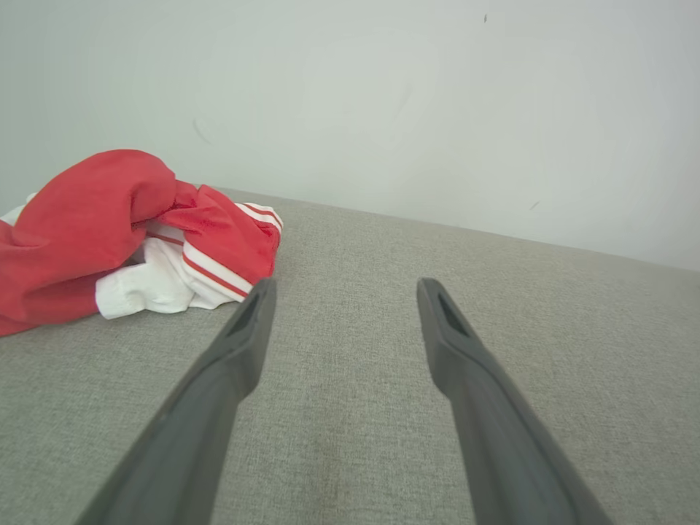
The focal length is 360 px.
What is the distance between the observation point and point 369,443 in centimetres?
18.3

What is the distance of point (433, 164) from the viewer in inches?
21.87

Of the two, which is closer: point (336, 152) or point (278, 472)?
point (278, 472)

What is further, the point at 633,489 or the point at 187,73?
the point at 187,73

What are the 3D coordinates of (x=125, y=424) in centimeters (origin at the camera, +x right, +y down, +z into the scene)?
(-11.0, 7.9, 17.0)

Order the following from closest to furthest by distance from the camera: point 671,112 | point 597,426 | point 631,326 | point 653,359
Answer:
1. point 597,426
2. point 653,359
3. point 631,326
4. point 671,112

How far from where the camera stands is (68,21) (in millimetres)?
450

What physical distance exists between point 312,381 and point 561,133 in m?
0.537

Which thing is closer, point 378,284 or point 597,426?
point 597,426

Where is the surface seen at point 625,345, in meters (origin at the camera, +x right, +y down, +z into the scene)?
(0.216, 0.066, 0.282)

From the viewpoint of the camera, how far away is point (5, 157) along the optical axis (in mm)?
548

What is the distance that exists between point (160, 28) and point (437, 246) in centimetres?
47.0

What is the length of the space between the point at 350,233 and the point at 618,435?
0.826ft

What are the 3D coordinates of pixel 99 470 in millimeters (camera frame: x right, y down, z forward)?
(-112, 93, 154)

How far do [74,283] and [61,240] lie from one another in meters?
0.025

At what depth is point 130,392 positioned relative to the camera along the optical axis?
0.182 m

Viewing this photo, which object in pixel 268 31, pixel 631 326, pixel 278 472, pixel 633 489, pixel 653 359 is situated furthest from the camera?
pixel 268 31

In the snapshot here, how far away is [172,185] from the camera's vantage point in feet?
0.791

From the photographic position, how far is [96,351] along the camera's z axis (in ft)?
0.651

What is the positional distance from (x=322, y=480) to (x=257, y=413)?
46mm

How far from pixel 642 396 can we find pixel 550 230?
1.406 ft

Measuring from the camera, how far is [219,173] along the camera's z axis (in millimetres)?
564

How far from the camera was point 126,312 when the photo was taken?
0.682ft
